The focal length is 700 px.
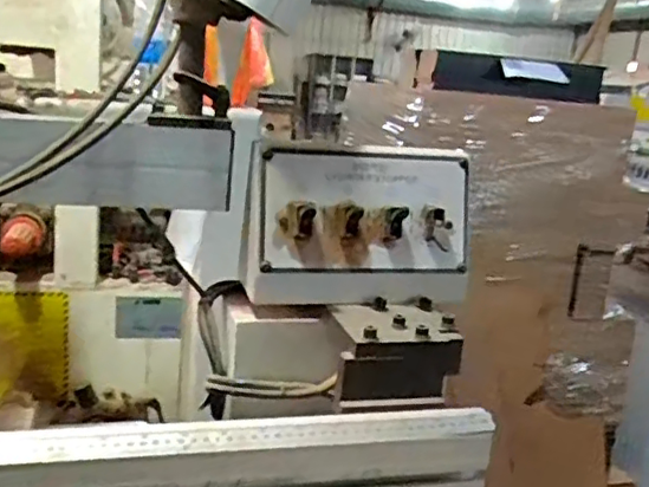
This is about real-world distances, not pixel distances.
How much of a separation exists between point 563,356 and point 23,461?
230.4cm

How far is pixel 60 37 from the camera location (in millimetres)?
1508

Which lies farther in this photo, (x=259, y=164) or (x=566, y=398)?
(x=566, y=398)

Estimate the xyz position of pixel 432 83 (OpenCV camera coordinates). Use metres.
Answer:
(0.360, -0.538, 2.358)

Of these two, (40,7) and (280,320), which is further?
(40,7)

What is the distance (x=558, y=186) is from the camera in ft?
8.028

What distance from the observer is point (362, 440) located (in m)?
0.597

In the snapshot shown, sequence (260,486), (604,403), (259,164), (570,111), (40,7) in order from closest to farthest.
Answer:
(260,486)
(259,164)
(40,7)
(570,111)
(604,403)

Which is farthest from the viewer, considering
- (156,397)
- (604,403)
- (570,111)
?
(604,403)

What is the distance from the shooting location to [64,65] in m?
1.529

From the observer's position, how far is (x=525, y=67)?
240.0 centimetres

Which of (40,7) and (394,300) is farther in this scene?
(40,7)

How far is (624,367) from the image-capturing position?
2.622 m

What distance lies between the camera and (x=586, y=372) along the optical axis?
258.6cm

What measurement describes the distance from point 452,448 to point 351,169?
282 mm

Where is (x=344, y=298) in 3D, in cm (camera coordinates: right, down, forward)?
(2.0, 5.5, 70.4)

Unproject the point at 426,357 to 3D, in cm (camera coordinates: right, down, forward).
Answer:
(9.2, 10.3, 63.4)

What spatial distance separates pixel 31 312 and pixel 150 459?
1.259 metres

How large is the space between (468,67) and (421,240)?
1707 mm

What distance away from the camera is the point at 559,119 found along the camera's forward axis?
239.9 centimetres

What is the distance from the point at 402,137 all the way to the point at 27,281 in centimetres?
133.1

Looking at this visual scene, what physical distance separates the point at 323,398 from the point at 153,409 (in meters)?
1.135

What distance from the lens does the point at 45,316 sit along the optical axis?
1.667 m
